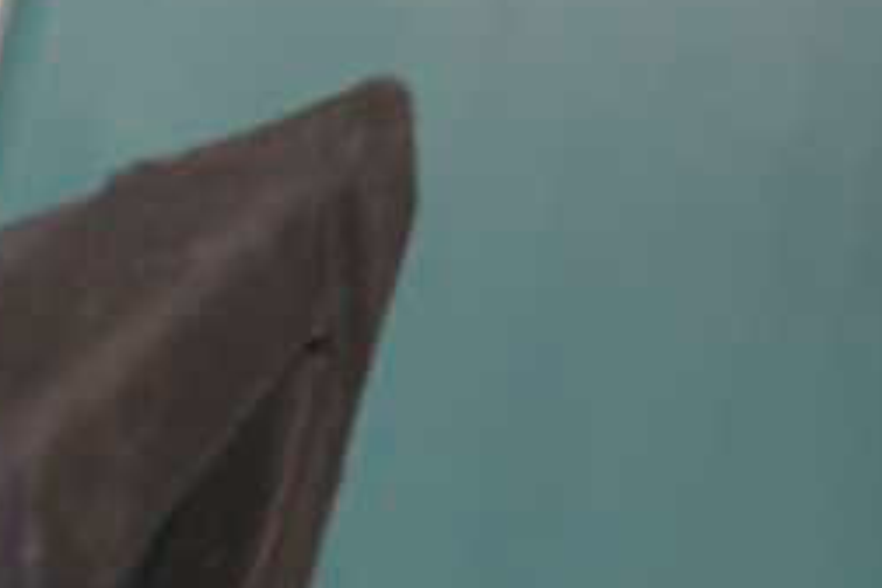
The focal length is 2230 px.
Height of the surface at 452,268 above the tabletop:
0 centimeters.
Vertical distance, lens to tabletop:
30 centimeters.
